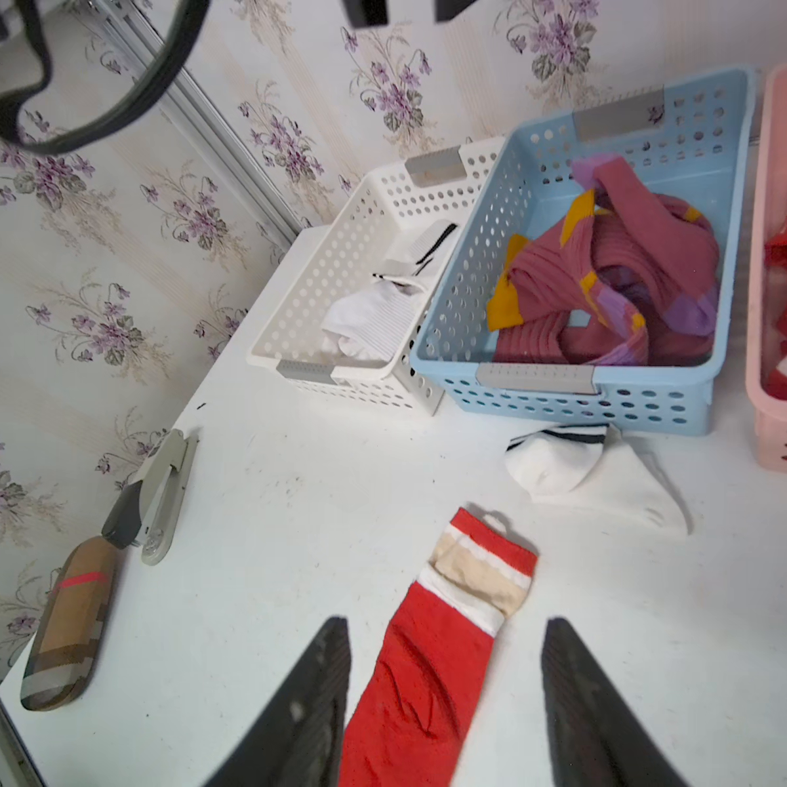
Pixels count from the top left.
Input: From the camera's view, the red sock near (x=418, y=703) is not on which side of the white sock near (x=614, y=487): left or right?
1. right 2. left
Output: 1.
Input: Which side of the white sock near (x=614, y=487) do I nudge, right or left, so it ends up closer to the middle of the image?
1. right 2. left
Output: 1.
